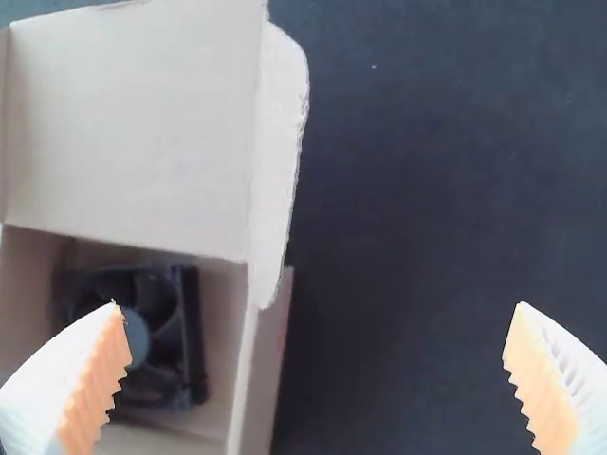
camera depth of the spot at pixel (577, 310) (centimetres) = 30
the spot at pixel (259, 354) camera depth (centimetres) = 25
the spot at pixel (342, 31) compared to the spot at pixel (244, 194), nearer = spot at pixel (244, 194)
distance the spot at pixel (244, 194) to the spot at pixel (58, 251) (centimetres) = 19
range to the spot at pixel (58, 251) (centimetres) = 34
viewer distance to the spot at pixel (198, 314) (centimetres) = 33
